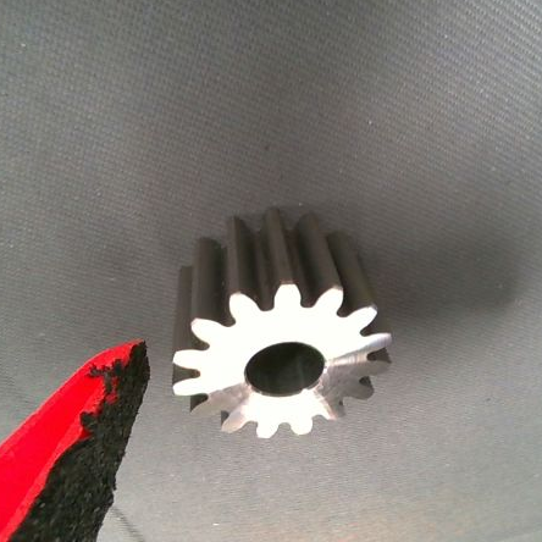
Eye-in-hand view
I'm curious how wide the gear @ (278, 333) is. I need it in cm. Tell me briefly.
Approximately 3.9 cm.
